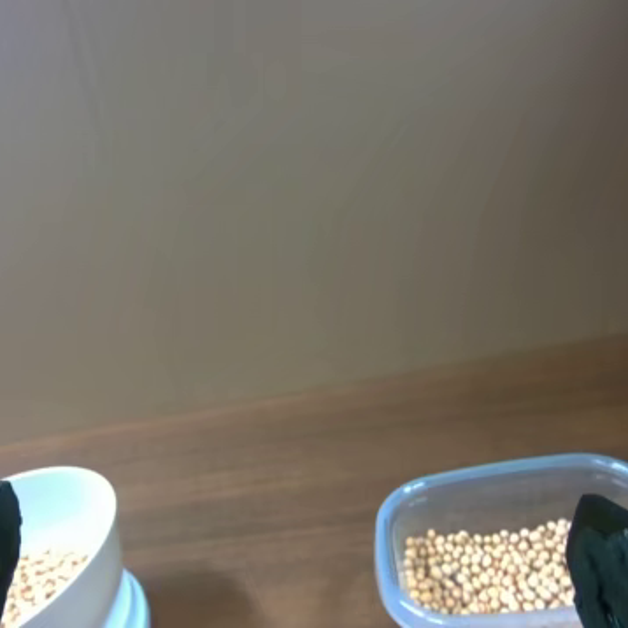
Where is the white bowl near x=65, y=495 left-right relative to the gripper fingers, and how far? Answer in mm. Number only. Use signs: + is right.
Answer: -171
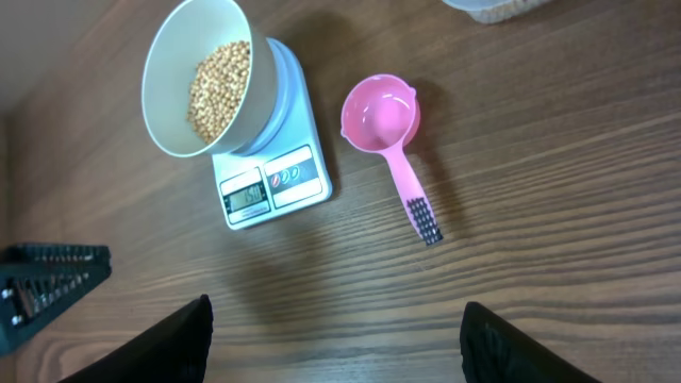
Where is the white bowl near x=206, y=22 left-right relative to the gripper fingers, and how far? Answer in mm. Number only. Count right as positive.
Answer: -147
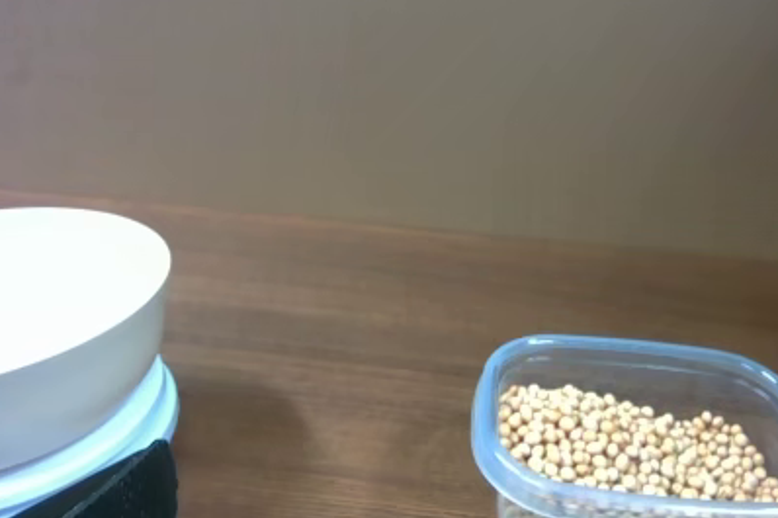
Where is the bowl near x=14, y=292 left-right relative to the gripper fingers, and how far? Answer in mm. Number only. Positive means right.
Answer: -268
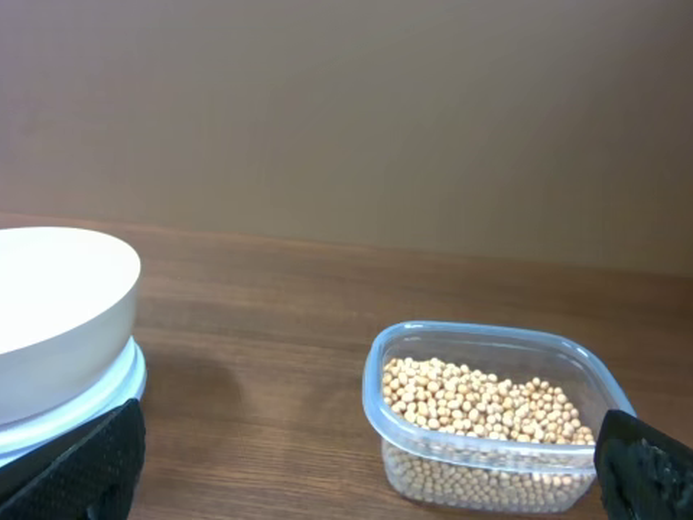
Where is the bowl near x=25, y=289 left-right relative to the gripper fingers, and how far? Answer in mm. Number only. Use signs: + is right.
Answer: -269
